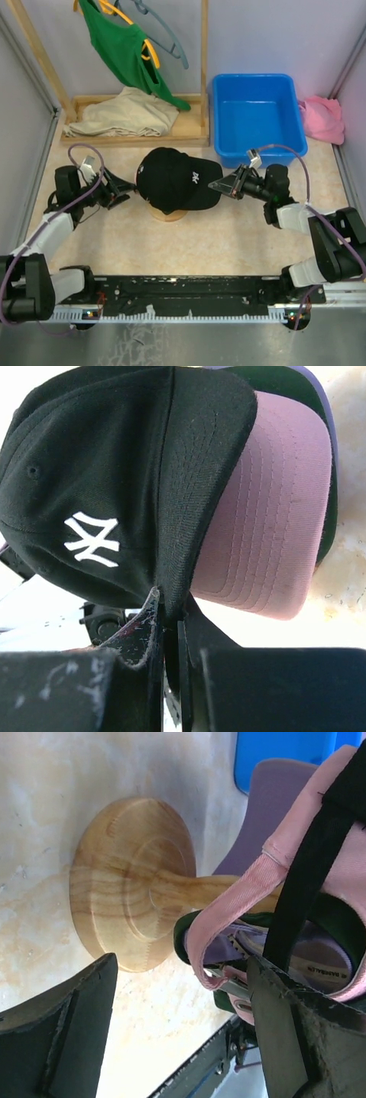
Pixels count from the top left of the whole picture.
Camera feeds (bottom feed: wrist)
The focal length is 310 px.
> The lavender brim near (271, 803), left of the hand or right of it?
right
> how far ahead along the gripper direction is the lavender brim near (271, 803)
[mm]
132
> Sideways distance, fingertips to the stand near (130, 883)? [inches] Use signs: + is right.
-1.6
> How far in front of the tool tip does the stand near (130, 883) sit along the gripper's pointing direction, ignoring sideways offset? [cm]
9.4
